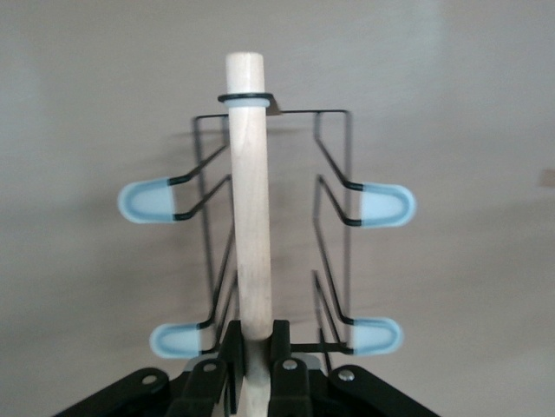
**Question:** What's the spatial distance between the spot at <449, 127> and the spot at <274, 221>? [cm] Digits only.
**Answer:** 23.9

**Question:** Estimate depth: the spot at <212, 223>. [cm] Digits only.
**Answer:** 38.5

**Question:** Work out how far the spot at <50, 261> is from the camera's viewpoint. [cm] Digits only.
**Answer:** 36.7

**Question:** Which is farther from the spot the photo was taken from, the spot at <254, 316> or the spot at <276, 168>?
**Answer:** spot at <276, 168>

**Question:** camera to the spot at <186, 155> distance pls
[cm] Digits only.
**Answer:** 36.4

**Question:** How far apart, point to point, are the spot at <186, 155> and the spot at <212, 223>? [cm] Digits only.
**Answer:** 8.2

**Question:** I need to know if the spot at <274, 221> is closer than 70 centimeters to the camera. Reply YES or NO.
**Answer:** YES

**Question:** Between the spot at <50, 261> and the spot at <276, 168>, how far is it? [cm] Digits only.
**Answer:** 26.9

